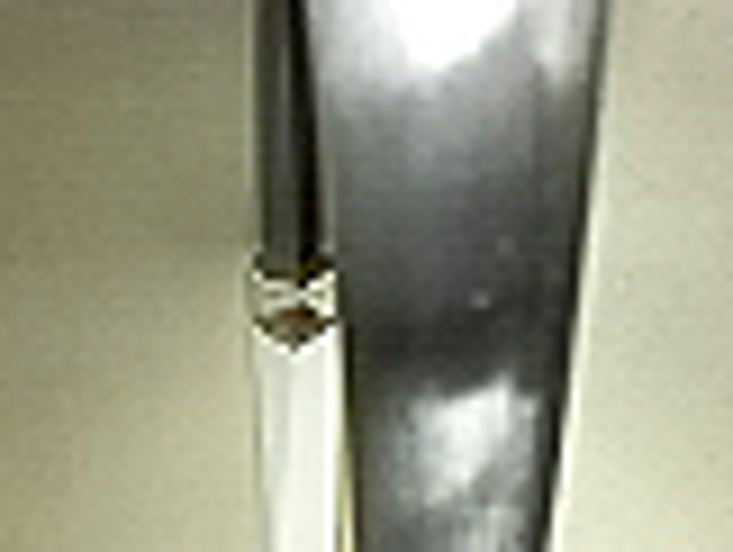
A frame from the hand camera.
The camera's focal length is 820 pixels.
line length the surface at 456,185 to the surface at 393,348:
3.2 cm
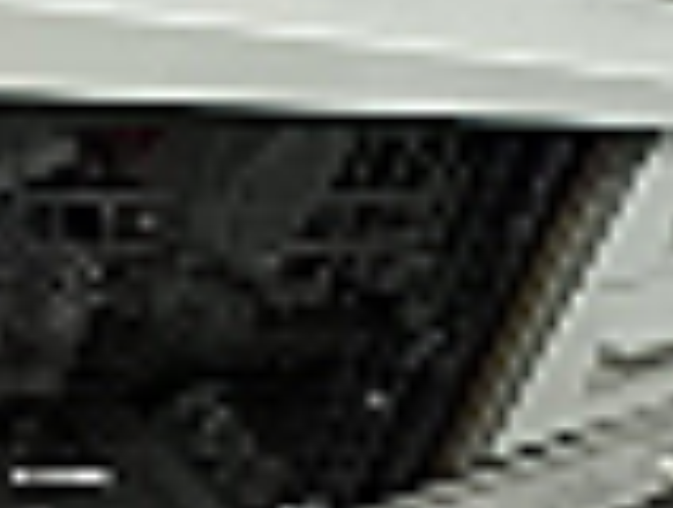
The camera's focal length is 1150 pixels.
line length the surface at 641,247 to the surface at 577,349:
10.8 cm
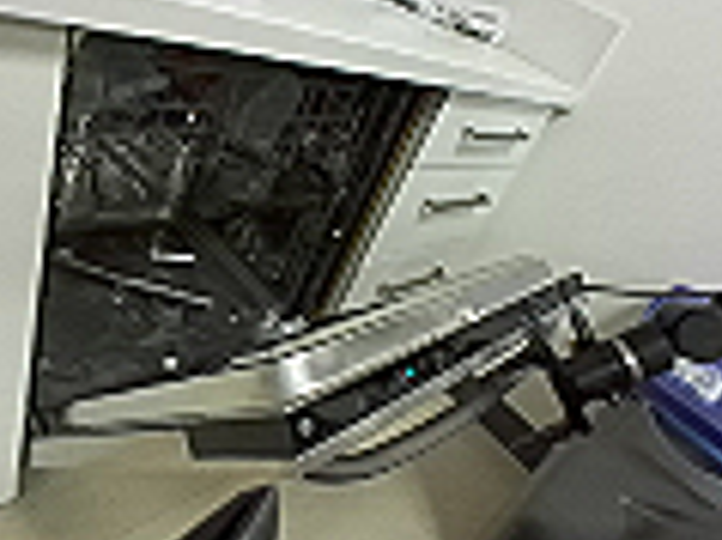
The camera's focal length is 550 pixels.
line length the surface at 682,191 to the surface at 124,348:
118.6 cm
